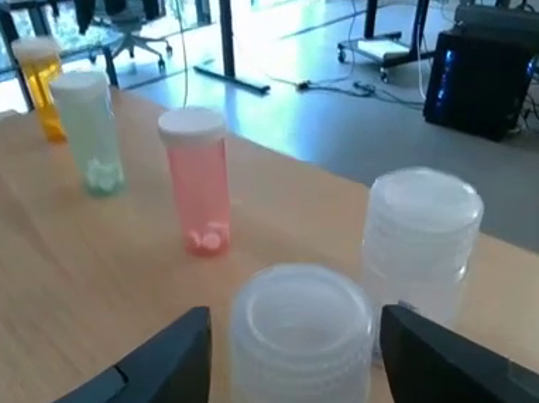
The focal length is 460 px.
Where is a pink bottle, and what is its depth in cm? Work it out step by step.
Pixel: (195, 182)
Edge pixels: (190, 107), (200, 256)
Size in pixels = √((200 - 190)² + (256 - 107)²) = 149 px
Physical size ≈ 6.5 cm
Distance from the camera = focal length × physical size / size in pixels = 460 × 6.5 / 149 = 20.1 cm
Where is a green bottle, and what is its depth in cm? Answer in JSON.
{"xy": [86, 133], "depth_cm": 22.6}
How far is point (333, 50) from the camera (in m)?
3.801
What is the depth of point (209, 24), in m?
3.937
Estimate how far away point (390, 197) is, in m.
0.136
